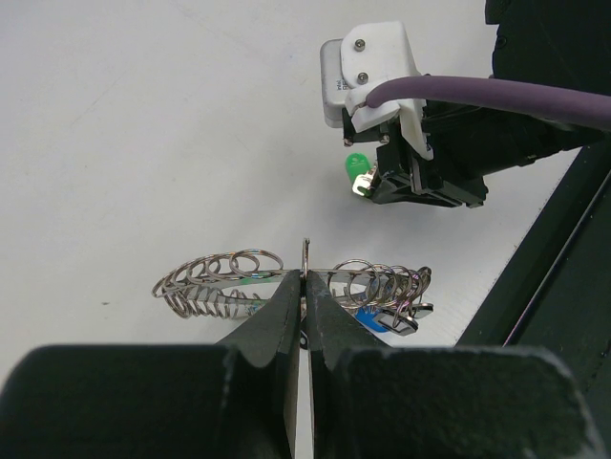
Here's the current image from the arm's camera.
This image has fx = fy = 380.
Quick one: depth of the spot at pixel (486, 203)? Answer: 348 millimeters
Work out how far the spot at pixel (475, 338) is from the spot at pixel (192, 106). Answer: 358 millimeters
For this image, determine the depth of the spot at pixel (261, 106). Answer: 393 millimeters
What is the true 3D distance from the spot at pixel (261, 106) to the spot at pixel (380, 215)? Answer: 170 millimeters
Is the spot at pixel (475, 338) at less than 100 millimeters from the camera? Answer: no
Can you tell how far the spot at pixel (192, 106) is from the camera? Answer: 398 millimeters
